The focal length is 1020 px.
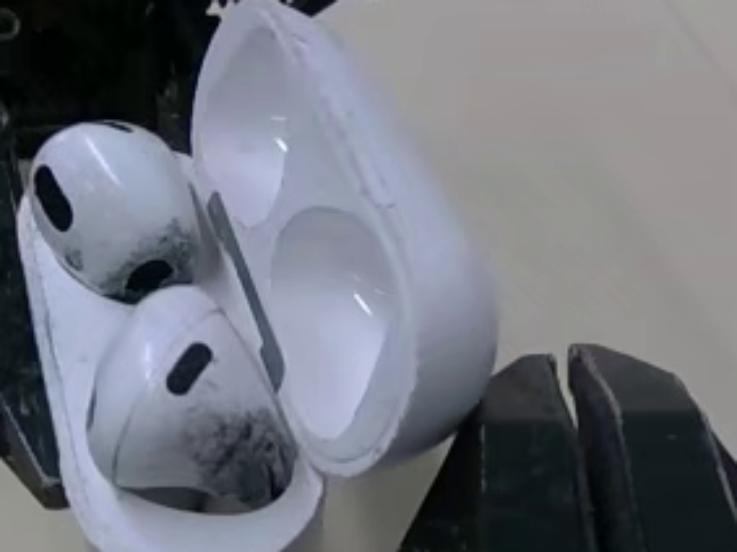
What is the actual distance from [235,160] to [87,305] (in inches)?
0.80

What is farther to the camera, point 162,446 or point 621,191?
point 621,191

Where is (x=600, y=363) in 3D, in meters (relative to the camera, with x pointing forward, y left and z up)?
(0.077, -0.018, -0.007)

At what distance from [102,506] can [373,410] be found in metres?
0.026

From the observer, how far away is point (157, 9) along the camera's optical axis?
0.157 m

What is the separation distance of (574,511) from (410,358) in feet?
0.051

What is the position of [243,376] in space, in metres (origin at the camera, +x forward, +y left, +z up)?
(0.089, 0.010, -0.009)

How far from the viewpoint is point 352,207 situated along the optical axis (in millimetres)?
79

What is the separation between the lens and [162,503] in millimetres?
88

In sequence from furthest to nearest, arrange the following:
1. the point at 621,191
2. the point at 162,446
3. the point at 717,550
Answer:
the point at 621,191 → the point at 162,446 → the point at 717,550

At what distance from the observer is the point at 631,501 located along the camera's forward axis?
0.065m

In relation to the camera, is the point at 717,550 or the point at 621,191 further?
the point at 621,191

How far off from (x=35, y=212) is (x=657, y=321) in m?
0.195

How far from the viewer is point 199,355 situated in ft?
0.290

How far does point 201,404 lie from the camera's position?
8.6 cm

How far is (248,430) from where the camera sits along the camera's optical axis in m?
0.087

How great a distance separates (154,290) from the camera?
0.332ft

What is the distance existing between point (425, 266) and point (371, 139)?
1.3cm

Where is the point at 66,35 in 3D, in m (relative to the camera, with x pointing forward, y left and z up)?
(0.155, 0.044, 0.036)

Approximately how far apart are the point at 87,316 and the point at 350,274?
3.2 cm

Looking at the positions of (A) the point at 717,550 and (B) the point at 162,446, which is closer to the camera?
(A) the point at 717,550

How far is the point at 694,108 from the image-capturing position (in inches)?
12.79

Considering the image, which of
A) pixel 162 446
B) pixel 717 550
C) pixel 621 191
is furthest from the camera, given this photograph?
pixel 621 191
